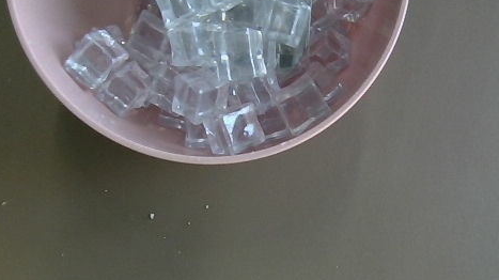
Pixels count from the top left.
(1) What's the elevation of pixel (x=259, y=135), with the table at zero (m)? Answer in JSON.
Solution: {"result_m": 0.073}
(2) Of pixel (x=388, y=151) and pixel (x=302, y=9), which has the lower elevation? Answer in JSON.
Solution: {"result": "pixel (x=388, y=151)"}
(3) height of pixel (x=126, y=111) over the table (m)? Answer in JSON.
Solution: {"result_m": 0.054}
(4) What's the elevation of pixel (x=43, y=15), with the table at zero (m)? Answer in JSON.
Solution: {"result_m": 0.076}
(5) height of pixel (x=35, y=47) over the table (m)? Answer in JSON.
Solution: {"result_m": 0.091}
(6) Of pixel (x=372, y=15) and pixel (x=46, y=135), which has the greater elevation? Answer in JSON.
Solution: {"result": "pixel (x=372, y=15)"}
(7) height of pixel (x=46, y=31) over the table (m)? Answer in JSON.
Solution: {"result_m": 0.077}
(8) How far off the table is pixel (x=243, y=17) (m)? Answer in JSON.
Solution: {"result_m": 0.084}
